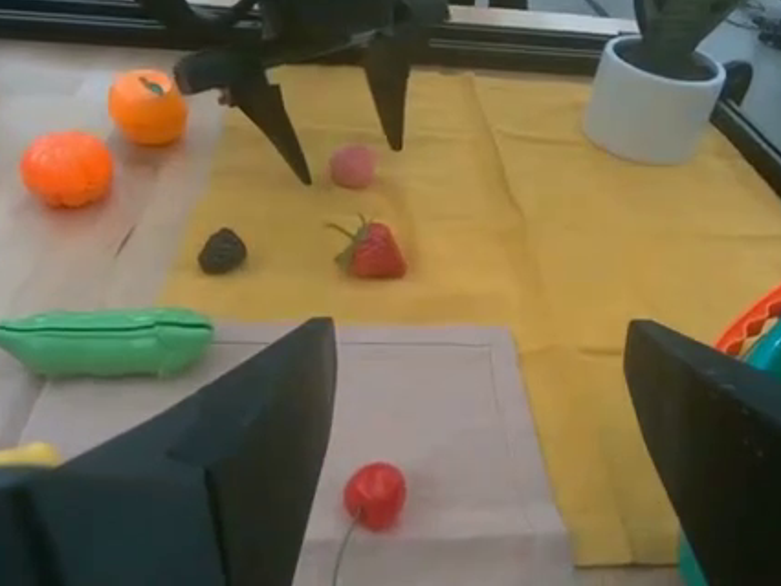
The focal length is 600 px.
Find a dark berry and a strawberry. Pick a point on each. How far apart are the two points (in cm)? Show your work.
Dark berry: pixel (222, 251), depth ≈ 34.2 cm
Strawberry: pixel (374, 251), depth ≈ 34.6 cm
Gap in the image plane ≈ 8.7 cm
Depth gap = 34.6 - 34.2 = 0.4 cm
Total distance = sqrt(gap in the image plane^2 + depth gap^2) = sqrt(8.7^2 + 0.4^2) = 8.7 cm
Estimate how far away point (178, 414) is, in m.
0.070
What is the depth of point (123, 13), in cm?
56.6
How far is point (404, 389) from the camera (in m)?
0.298
